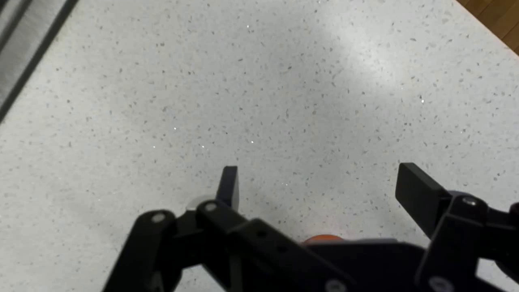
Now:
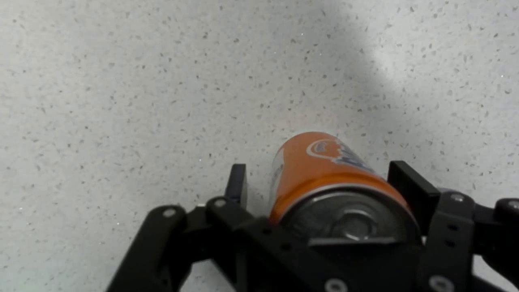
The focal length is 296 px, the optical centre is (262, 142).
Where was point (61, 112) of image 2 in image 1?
hidden
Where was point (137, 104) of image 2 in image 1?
hidden
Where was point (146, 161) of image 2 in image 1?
[198, 275]
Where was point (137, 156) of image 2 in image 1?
[191, 272]
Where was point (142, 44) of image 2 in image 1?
[183, 192]
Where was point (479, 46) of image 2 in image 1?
[436, 155]
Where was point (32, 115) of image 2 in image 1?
[108, 255]
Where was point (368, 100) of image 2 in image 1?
[359, 206]
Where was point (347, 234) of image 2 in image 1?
out of view
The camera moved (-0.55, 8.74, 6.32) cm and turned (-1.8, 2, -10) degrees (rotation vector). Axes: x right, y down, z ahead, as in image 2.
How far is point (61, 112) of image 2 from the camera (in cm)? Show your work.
Match in image 1: hidden, so can't triangulate
Estimated depth ≈ 20.7 cm
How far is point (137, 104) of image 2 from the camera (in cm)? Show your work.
Match in image 1: hidden, so can't triangulate
Estimated depth ≈ 20.3 cm
